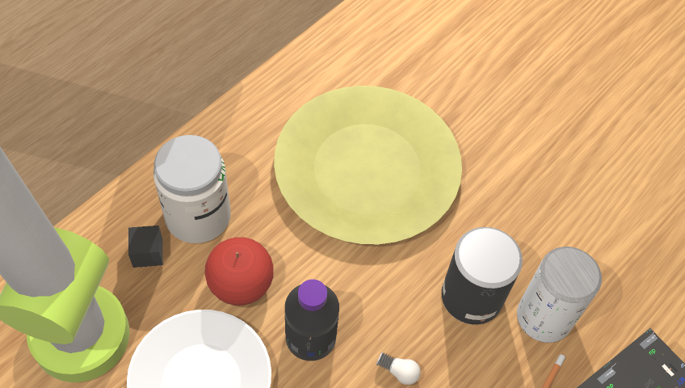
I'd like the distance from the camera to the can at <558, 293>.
0.922 m

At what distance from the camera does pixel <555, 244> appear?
1.090 m

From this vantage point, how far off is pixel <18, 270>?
0.786 m

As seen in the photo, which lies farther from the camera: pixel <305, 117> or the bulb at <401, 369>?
pixel <305, 117>

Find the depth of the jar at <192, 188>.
0.963 m

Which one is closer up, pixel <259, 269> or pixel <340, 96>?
pixel <259, 269>

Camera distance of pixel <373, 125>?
1.164 m

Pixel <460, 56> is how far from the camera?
1.236 m

